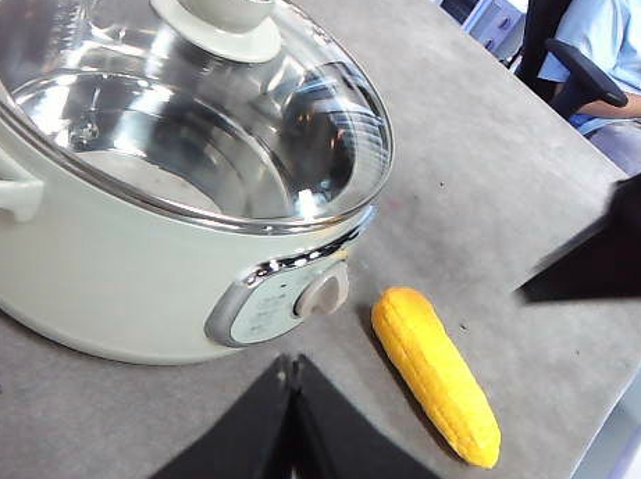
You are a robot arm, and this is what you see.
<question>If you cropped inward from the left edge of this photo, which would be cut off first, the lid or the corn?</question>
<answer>the lid</answer>
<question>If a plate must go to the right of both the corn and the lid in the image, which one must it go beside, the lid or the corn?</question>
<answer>the corn</answer>
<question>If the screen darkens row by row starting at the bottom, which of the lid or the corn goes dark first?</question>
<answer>the corn</answer>
